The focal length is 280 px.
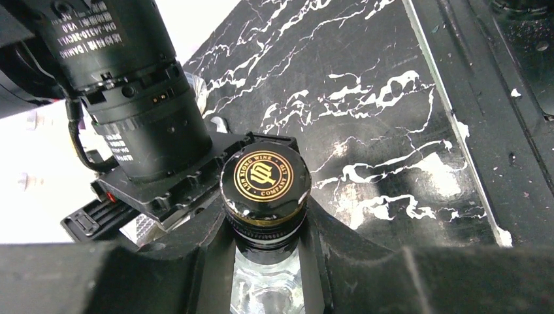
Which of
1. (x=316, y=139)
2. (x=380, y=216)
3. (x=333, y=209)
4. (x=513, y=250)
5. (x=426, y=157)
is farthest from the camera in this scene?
(x=316, y=139)

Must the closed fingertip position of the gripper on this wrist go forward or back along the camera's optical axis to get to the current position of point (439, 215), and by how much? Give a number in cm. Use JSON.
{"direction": "forward", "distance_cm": 8.1}

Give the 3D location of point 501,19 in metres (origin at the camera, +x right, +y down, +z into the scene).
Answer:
(0.175, -0.107, 0.213)

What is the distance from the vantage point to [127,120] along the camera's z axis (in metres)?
0.141

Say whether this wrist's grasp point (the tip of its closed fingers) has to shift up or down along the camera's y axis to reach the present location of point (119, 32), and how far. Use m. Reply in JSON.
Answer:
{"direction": "up", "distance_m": 0.076}

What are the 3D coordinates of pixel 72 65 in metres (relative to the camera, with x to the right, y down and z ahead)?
(-0.092, -0.043, 0.129)

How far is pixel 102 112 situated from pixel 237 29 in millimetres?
374

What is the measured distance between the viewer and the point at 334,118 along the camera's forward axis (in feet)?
1.030

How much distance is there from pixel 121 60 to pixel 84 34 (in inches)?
0.67

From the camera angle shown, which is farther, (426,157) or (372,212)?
(372,212)

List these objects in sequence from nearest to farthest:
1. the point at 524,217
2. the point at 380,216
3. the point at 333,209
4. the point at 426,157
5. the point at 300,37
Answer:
the point at 524,217 < the point at 426,157 < the point at 380,216 < the point at 333,209 < the point at 300,37

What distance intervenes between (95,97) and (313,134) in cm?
23.5

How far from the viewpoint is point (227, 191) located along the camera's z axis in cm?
9.4

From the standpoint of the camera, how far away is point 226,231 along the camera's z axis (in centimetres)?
10.2

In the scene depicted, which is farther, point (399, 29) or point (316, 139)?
point (316, 139)

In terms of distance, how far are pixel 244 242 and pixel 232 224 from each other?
0.011m

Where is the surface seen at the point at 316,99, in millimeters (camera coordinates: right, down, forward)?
(53, -71, 334)

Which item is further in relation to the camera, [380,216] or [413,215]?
[380,216]

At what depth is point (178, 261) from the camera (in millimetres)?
52

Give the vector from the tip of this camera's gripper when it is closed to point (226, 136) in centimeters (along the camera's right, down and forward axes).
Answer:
(-2.8, -3.3, 3.9)

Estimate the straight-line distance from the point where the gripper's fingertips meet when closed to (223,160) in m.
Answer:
0.035

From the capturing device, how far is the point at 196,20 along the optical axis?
528 millimetres

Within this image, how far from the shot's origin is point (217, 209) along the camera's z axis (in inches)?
4.27

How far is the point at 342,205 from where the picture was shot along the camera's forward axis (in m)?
0.296

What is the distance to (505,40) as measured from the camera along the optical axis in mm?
210

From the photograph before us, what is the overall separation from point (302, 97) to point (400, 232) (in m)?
0.188

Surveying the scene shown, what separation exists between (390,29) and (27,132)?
0.547 meters
